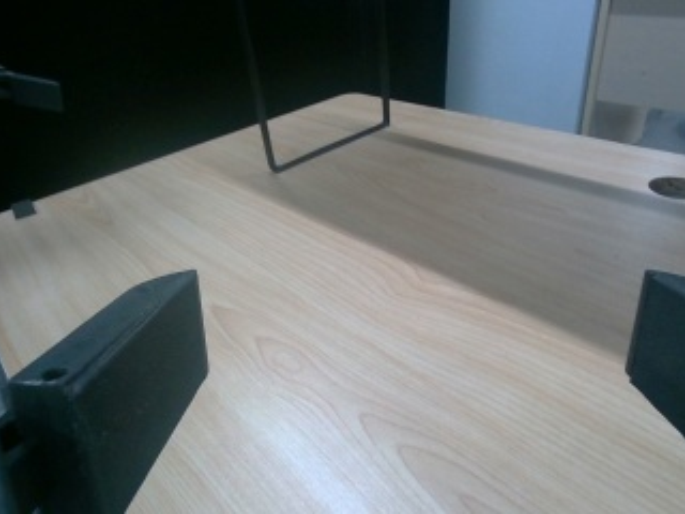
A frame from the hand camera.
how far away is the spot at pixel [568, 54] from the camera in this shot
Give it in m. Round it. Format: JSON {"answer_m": 1.55}
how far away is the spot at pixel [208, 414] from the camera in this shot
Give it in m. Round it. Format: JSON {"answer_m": 0.30}
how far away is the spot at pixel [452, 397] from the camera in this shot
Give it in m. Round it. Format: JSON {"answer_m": 0.28}
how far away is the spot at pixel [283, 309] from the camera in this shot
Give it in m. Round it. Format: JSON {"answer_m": 0.38}
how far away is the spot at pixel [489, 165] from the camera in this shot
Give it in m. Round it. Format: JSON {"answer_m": 0.57}
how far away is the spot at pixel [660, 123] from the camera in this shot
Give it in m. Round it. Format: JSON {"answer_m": 2.10}
